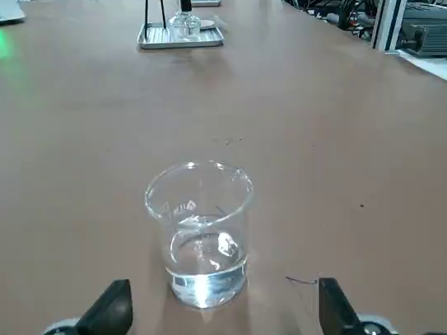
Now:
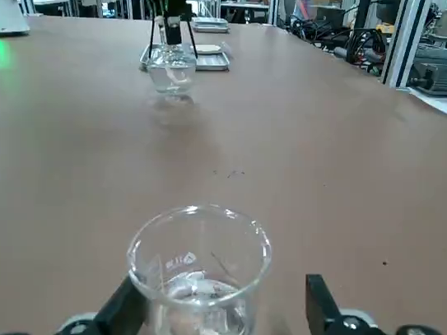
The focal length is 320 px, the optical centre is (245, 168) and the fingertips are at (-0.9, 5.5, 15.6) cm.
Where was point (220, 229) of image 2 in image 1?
[214, 181]
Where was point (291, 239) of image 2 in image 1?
[282, 193]
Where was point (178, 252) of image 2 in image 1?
[181, 200]
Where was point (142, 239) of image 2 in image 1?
[155, 187]
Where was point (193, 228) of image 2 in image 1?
[193, 181]
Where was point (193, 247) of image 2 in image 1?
[194, 196]
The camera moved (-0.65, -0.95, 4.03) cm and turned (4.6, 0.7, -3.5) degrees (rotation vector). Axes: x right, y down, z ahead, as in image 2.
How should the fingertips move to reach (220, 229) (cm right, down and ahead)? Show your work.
Same point in image 1: (214, 181)
Lens distortion: small
Without the rotation = (214, 181) rotated by (-4.6, -0.7, 3.5) degrees = (208, 205)
Parallax in y = 205 - 229 = -24 px
Pixels from centre = 205 - 168 = 37 px
Depth = (focal length · move down - pixels from centre · move ahead) / parallax = (320 · (-0.95) - 37 · 4.03) / (-24) = (-304 - 149.11) / (-24) = -453.11 / (-24) = 18.9 cm
Right of the camera = (x - centre x) · depth / focal length = (220 - 245) · 18.9 / 320 = -1.5 cm
Down from the camera = (y - centre y) · depth / focal length = (229 - 168) · 18.9 / 320 = 3.6 cm
From the fingertips = (right, down, depth) - fingertips = (-1.5, 3.6, 18.9) - (-0.9, 5.5, 15.6) = (-0.6, -1.9, 3.3) cm
Between the fingers? no
